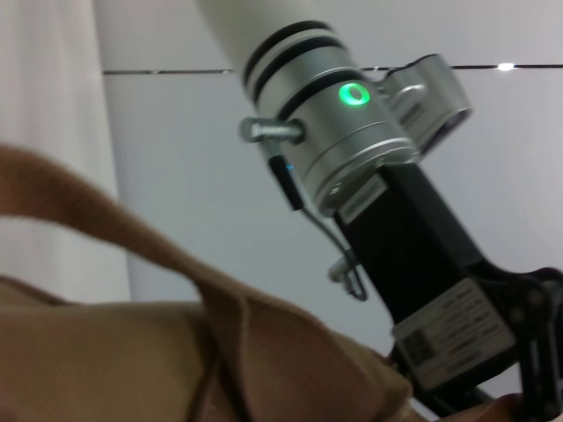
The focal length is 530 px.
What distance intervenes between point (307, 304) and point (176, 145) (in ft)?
0.932

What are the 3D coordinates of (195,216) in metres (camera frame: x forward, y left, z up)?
(0.712, 0.123, -0.006)

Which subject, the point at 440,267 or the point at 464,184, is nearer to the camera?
the point at 440,267

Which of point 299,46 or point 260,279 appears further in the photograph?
point 260,279

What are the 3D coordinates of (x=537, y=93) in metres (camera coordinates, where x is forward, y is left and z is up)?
(0.677, -0.314, 0.149)

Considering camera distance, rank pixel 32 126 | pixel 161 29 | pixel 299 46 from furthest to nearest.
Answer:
pixel 161 29 → pixel 32 126 → pixel 299 46

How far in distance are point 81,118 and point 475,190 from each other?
1.618ft

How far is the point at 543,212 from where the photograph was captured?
722mm

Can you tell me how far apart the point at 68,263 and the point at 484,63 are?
53.3 centimetres

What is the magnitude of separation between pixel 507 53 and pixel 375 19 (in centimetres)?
16.9

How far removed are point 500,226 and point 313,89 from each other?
1.897 ft

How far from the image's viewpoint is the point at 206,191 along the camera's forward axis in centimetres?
70.3

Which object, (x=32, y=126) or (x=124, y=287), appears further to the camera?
(x=124, y=287)

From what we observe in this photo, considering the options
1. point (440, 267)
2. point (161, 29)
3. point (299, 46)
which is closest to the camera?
point (440, 267)

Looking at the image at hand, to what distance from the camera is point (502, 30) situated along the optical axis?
0.654m

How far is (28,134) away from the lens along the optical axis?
0.448 metres

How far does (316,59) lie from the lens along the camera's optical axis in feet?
0.752

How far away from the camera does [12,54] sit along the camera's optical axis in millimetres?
435

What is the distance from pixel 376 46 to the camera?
25.75 inches

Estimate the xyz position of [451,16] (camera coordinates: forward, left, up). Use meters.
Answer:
(0.647, -0.198, 0.236)

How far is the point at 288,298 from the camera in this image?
749 mm

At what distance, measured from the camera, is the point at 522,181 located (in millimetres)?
709

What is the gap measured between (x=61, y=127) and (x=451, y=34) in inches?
18.06
